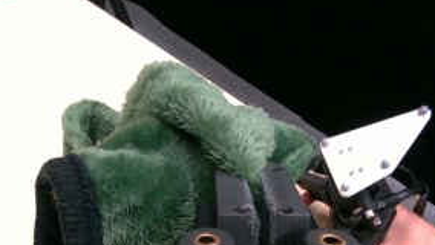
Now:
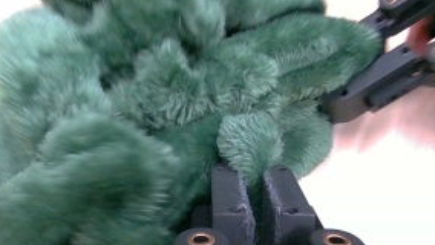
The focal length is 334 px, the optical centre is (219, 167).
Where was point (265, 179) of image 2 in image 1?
on the gripper
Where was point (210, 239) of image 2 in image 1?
on the gripper
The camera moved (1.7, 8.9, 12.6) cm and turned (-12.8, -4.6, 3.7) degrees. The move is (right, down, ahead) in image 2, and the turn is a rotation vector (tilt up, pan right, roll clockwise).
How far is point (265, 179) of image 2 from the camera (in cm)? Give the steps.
In image 1: it moves with the camera, so can't triangulate
Depth by eye ≈ 9.1 cm
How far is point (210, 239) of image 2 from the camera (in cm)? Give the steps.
In image 1: it moves with the camera, so can't triangulate
Depth by eye ≈ 6.9 cm
